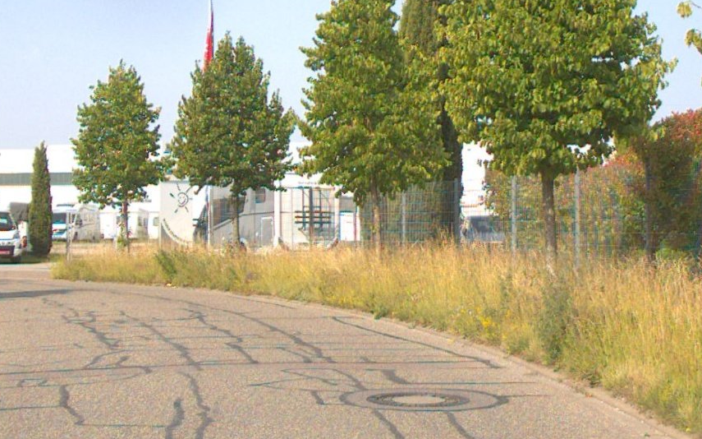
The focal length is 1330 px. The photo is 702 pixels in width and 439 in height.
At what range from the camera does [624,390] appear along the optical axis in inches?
426

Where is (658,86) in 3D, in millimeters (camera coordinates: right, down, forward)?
(3677, -1507, 15786)

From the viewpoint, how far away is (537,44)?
15.1m

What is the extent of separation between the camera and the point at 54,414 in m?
10.3

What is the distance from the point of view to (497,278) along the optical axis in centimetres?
1643

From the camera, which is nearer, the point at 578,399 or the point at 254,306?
the point at 578,399

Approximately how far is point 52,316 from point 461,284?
656cm

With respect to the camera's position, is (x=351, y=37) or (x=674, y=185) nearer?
(x=674, y=185)

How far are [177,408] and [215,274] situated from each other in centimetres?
1938

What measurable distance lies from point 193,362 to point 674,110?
354 inches

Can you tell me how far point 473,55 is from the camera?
617 inches

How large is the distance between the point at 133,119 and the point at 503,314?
23.4m

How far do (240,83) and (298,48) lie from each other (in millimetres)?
6939

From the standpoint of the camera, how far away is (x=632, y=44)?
52.5 ft

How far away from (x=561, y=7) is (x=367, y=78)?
8744mm

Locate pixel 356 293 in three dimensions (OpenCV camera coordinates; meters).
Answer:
(0.09, 1.16, 22.04)

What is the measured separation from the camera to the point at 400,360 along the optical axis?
45.9ft

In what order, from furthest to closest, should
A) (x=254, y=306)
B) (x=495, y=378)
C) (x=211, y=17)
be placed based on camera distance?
(x=211, y=17) → (x=254, y=306) → (x=495, y=378)

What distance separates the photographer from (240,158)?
30519 mm

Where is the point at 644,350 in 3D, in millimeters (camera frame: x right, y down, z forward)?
(2479, 1056, 11176)

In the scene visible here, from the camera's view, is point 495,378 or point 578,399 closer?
point 578,399

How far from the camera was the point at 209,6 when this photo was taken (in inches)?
1563

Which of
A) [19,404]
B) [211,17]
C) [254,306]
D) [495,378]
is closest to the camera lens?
[19,404]
